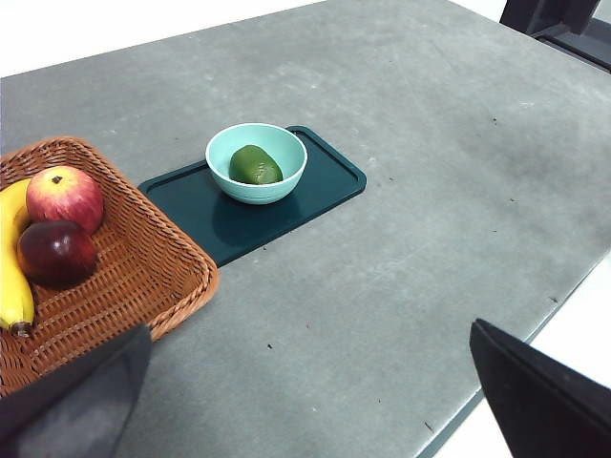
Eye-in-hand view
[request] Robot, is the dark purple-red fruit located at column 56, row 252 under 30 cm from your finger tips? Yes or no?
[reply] no
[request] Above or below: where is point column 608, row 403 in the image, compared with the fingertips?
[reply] below
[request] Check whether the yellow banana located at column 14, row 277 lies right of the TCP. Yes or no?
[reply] no
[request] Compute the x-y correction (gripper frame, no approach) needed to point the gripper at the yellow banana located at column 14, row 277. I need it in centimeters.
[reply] left 27.1 cm, down 10.8 cm
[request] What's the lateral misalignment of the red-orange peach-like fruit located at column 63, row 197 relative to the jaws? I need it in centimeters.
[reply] left 24.4 cm
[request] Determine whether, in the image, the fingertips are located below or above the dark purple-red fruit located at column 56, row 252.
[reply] below
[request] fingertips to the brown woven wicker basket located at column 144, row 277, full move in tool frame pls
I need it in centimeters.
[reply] left 17.4 cm, down 13.2 cm, forward 29.6 cm
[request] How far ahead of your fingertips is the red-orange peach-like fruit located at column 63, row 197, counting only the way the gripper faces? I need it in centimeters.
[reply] 30.4 cm
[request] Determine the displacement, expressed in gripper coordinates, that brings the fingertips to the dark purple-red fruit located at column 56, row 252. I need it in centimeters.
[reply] left 23.3 cm, down 8.7 cm, forward 25.7 cm
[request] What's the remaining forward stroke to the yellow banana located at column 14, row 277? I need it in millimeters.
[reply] 249 mm
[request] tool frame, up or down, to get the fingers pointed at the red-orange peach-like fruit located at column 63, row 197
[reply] down
